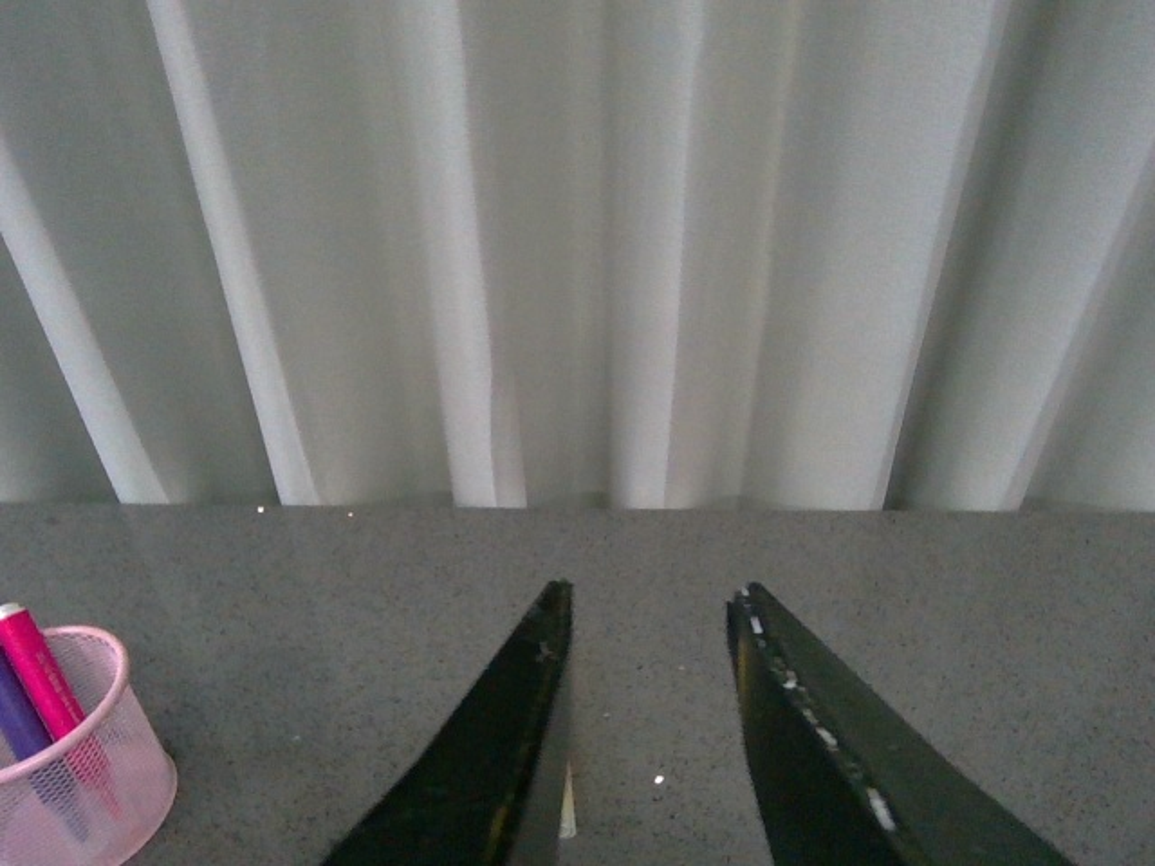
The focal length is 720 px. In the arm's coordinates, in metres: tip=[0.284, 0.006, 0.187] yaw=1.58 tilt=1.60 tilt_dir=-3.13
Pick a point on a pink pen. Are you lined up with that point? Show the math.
Pink pen: pixel (22, 641)
Where the gripper would land if it went straight down: below the picture
Gap right in the picture ≈ -0.280 m
Gap up in the picture ≈ 0.177 m
Picture right, in the arm's axes = (cos(yaw), sin(yaw)) = (cos(1.58), sin(1.58)) = (-0.009, 1.000)
Picture up, in the arm's axes = (-sin(yaw), cos(yaw)) = (-1.000, -0.009)
Move = gap right · picture right + gap up · picture up = -0.280 · (-0.009, 1.000) + 0.177 · (-1.000, -0.009) = (-0.174, -0.282) m
Goal = tip + move = (0.284, 0.006) + (-0.174, -0.282) = (0.110, -0.276) m
Distance to move = √((-0.174)² + (-0.282)²) = 0.331 m
Lined up (within 0.02 m)? 0.331 ≥ 0.02, so no
